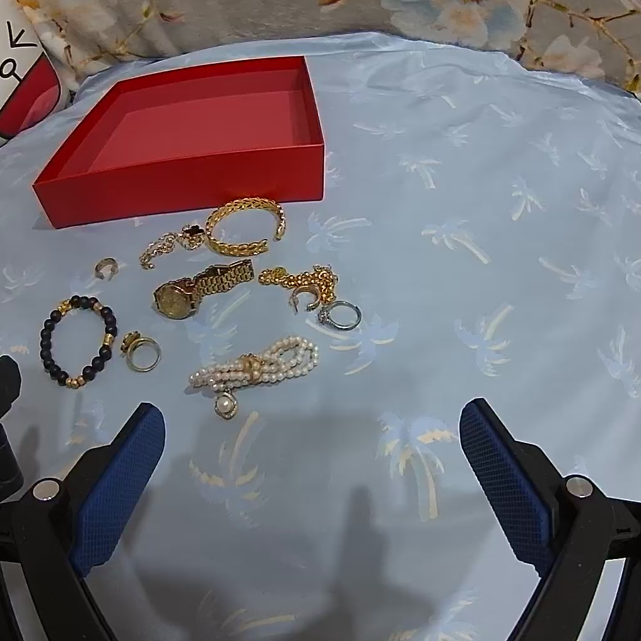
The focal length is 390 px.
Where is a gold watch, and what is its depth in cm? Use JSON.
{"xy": [179, 297], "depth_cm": 22.1}
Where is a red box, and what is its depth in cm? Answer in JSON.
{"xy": [211, 135], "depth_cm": 37.1}
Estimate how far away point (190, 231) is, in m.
0.272
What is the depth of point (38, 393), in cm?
19.1
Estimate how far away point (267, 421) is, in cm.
18.7
